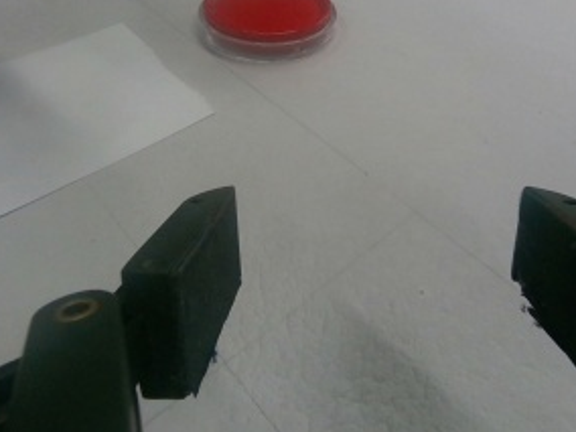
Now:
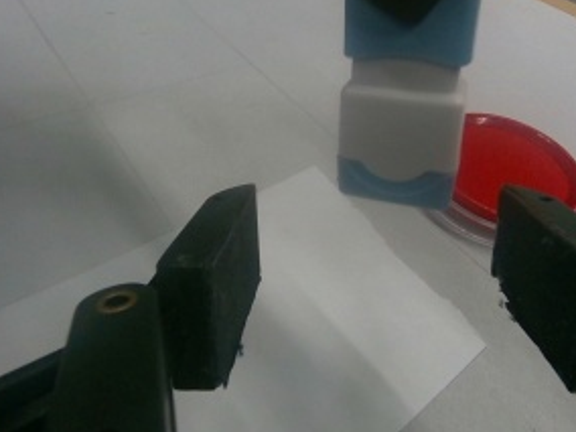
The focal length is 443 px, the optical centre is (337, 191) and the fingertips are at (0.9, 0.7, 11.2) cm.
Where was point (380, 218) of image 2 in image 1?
[165, 51]
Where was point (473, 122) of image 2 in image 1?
out of view
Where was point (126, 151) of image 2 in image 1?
out of view
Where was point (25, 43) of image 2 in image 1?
out of view
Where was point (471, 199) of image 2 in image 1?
[232, 29]
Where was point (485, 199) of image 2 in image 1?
[247, 28]
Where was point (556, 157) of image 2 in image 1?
out of view
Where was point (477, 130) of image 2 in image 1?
out of view
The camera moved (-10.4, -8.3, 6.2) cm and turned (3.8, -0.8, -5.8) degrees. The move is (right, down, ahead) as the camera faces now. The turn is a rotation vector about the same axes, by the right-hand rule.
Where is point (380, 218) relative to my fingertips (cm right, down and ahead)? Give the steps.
Same point in image 1: (165, 51)
Lens distortion: small
Corrected for the turn = (165, 51) rotated by (-3.8, 0.8, 5.8) degrees = (189, 67)
Disparity in x = 189 - 380 = -191 px
Pixels from centre = 189 - 337 = -148 px
Depth = (focal length * move right - pixels from centre * move ahead) / disparity = (443 * (-10.4) - (-148) * 6.2) / (-191) = (-4607.2 - (-917.6)) / (-191) = -3689.6 / (-191) = 19.3 cm
Right of the camera = (x - centre x) * depth / focal length = (380 - 337) * 19.3 / 443 = 1.9 cm
Down from the camera = (y - centre y) * depth / focal length = (218 - 191) * 19.3 / 443 = 1.2 cm
From the fingertips = (right, down, depth) - fingertips = (1.9, 1.2, 19.3) - (0.9, 0.7, 11.2) = (1.0, 0.5, 8.1) cm
Between the fingers? no
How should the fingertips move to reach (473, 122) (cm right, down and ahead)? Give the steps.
Same point in image 1: out of view, so can't triangulate
Depth ~ 22.3 cm
Right of the camera = (x - centre x) * depth / focal length = (473 - 337) * 22.3 / 443 = 6.8 cm
Down from the camera = (y - centre y) * depth / focal length = (122 - 191) * 22.3 / 443 = -3.5 cm
From the fingertips = (right, down, depth) - fingertips = (6.8, -3.5, 22.3) - (0.9, 0.7, 11.2) = (5.9, -4.2, 11.1) cm
Between the fingers? no
